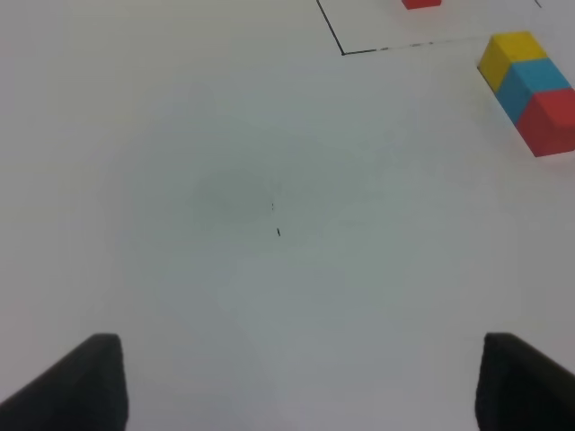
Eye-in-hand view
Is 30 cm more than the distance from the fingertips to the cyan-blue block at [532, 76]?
nope
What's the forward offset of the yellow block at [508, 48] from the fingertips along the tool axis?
Something like 0.406 m.
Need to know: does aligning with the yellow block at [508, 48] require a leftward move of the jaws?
nope
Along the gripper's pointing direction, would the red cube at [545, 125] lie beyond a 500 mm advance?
nope
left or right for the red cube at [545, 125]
I'm going with right.
